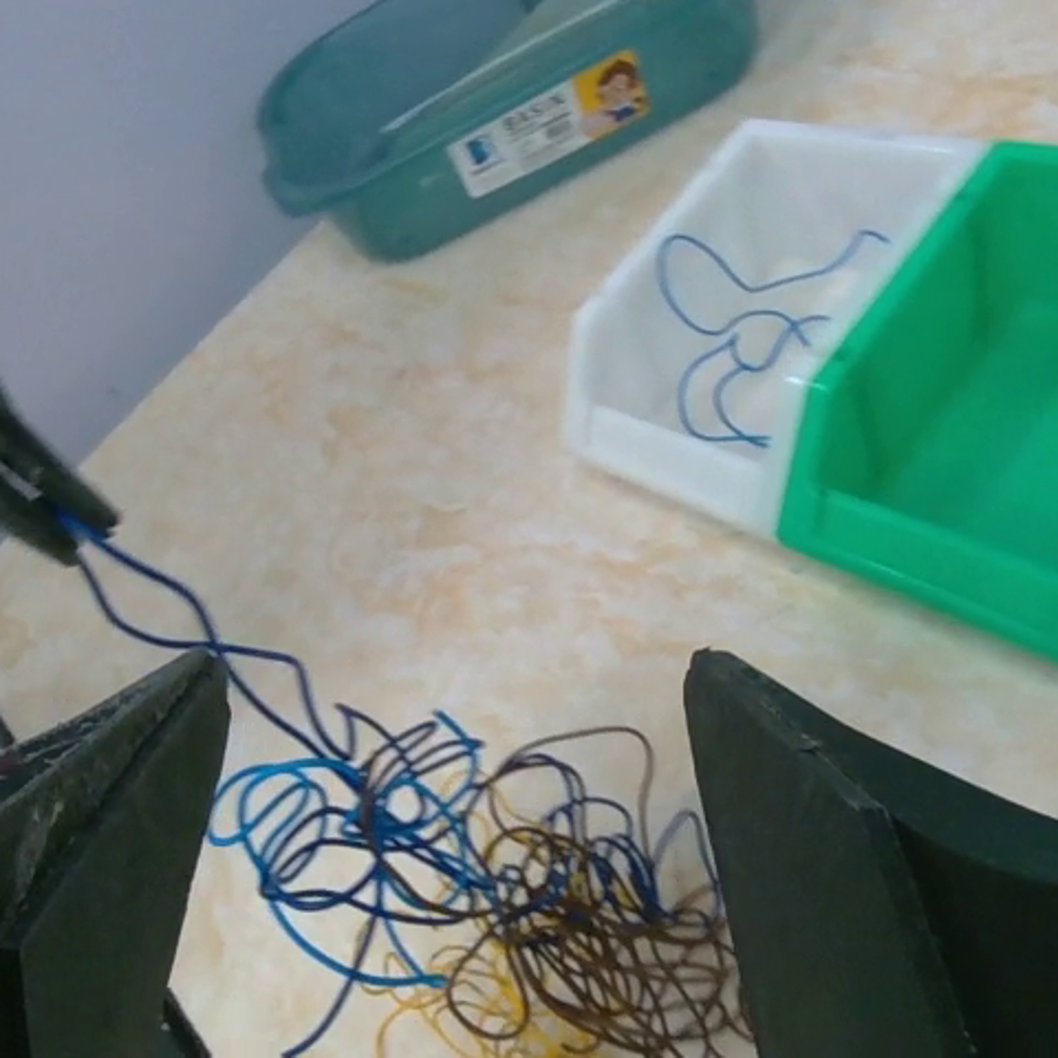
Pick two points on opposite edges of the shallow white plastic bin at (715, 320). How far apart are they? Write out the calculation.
Actual size ~ 18.4 cm
Opposite edges: (641, 485), (836, 129)
Apparent size = sqrt((836 - 641)**2 + (485 - 129)**2) = 406 px
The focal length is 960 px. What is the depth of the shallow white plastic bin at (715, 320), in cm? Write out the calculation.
Distance = focal length * actual size / apparent size = 960 * 18.4 / 406 = 43.5 cm
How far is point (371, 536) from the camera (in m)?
0.526
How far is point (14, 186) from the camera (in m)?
0.648
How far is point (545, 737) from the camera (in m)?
0.410
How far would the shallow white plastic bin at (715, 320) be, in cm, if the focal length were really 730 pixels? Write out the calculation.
Distance = focal length * actual size / apparent size = 730 * 18.4 / 406 = 33.1 cm
